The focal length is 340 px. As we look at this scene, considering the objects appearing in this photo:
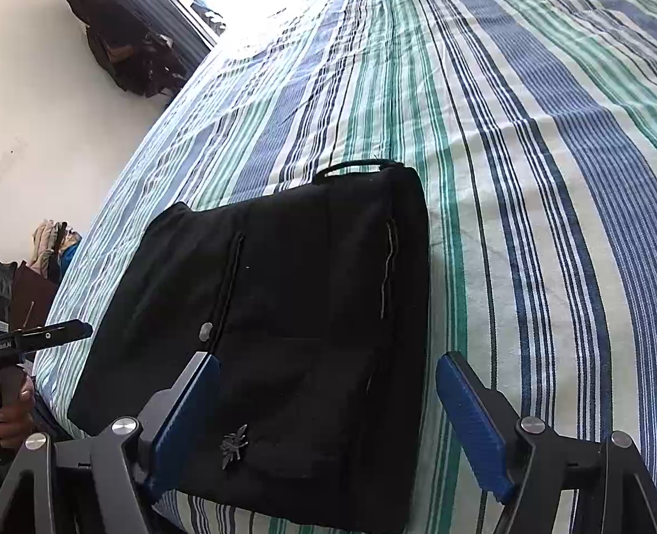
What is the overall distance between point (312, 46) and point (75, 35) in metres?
2.471

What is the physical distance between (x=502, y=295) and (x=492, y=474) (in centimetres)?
11.0

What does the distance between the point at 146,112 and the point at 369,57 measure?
2.531 m

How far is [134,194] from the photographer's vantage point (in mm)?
637

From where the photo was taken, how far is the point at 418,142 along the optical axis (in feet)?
0.855

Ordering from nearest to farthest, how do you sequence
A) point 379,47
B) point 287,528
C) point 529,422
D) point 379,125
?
point 529,422 → point 287,528 → point 379,125 → point 379,47

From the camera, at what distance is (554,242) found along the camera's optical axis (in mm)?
154

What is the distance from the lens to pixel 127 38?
1.680m

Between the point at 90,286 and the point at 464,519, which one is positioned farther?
the point at 90,286

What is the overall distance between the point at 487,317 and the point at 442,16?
495 millimetres

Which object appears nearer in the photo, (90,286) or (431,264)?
(431,264)

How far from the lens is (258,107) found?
493 millimetres

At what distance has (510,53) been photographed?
0.903 feet

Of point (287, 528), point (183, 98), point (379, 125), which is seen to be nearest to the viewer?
point (287, 528)

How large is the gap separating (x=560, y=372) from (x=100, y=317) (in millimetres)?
492

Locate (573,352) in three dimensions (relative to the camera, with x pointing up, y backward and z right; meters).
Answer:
(-0.039, -0.122, 0.112)

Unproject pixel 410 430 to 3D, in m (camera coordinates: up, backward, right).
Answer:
(-0.071, -0.133, 0.036)

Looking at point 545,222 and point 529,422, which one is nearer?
point 529,422

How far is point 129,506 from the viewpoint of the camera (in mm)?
44

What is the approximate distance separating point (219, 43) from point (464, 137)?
63.87 inches

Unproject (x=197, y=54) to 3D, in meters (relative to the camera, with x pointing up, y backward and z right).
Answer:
(1.718, -2.221, -1.052)

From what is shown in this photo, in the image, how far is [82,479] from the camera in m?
0.053

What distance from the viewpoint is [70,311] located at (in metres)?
0.511
